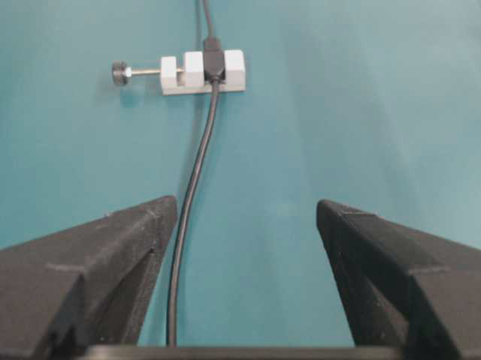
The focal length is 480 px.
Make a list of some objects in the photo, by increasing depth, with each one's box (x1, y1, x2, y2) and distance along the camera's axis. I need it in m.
black cable: [167, 80, 219, 347]; 0.259 m
white clamp: [160, 50, 246, 95]; 0.365 m

